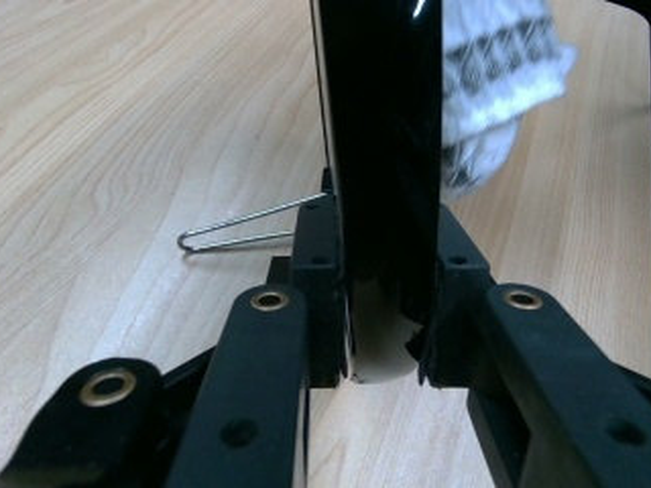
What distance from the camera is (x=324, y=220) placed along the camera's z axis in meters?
0.103

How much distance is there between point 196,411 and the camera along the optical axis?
5.5cm

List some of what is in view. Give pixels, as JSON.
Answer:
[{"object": "thin bent wire", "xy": [237, 228]}]

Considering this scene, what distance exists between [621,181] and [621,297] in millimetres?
91

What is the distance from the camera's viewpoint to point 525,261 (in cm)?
23.0

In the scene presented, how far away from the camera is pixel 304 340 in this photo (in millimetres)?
69

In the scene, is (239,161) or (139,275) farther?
(239,161)

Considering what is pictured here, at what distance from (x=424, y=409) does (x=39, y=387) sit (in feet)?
0.493

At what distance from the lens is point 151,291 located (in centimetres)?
19.7

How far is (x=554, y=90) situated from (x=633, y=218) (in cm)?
16.6

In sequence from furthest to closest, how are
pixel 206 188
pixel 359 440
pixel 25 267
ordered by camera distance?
pixel 206 188 > pixel 25 267 > pixel 359 440

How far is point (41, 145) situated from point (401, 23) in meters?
0.240

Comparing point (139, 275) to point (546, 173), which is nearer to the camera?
point (139, 275)

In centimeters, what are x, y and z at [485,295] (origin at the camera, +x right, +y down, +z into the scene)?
(2.9, 0.9, 7.8)

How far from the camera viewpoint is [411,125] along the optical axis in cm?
6.7

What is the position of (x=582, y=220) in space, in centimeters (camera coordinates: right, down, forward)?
(15.0, -1.4, 25.1)

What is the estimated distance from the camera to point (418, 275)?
0.261ft

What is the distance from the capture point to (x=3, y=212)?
21.1 cm
